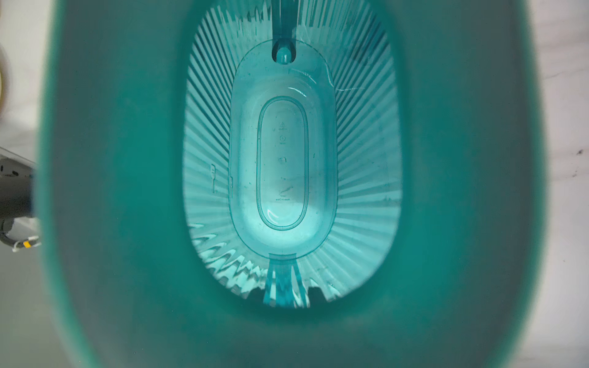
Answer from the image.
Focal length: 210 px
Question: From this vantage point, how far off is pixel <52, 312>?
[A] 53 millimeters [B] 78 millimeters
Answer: [A] 53 millimeters

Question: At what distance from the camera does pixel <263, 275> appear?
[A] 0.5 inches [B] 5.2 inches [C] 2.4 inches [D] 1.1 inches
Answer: [B] 5.2 inches

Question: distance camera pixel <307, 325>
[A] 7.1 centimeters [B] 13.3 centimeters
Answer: [A] 7.1 centimeters

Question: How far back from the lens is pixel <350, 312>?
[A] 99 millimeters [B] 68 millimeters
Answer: [A] 99 millimeters

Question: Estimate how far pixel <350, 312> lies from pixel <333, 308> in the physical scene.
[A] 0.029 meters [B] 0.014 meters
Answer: [B] 0.014 meters

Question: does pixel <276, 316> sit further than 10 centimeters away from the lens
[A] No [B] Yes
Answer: [A] No

